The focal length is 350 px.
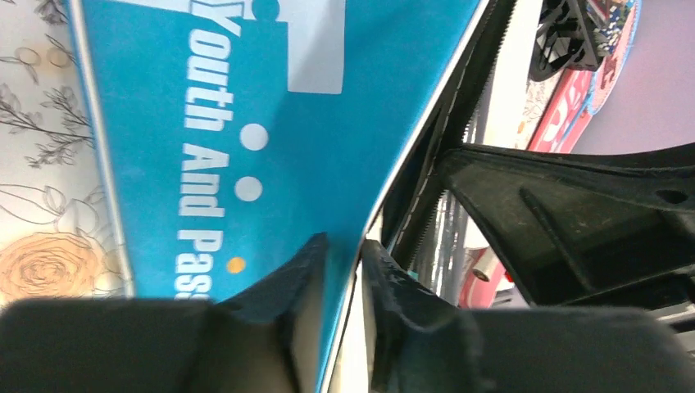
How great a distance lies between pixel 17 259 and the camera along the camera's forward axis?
0.148 meters

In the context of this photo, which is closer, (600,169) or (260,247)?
(600,169)

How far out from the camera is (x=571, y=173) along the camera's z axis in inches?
5.25

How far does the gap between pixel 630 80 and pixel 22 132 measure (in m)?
0.982

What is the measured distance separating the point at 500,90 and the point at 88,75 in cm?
29.0

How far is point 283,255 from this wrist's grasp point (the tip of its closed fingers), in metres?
0.034

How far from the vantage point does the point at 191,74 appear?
140mm

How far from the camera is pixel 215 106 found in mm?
146

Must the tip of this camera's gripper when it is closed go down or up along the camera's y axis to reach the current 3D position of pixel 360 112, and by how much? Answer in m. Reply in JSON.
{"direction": "up", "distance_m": 0.055}

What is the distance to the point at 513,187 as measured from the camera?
14.2 cm

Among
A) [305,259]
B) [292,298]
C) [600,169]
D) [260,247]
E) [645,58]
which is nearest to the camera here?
[292,298]

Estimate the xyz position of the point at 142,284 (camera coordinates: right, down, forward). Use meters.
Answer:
(-0.100, 0.041, 0.168)

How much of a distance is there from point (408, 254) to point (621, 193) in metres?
0.086

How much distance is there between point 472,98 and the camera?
147mm

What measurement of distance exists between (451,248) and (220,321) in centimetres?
30.6

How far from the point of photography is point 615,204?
0.131m

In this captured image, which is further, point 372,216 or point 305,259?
point 372,216

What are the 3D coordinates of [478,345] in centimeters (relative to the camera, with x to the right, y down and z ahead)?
(1.2, 1.4, 3.3)

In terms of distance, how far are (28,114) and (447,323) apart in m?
0.174

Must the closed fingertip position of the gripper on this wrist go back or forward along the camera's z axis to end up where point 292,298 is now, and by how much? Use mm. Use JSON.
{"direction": "back", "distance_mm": 68}

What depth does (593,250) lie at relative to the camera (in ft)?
0.470

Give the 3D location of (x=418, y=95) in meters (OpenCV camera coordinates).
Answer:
(0.028, -0.042, 0.141)

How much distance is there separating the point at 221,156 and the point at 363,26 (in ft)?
0.264

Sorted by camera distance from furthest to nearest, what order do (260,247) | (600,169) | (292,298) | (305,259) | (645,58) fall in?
(645,58) > (260,247) > (600,169) > (305,259) > (292,298)

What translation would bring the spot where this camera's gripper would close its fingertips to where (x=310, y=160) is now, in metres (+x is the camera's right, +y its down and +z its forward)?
(-0.015, -0.036, 0.005)

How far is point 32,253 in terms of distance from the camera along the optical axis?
5.94 inches

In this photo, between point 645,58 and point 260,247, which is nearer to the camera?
point 260,247
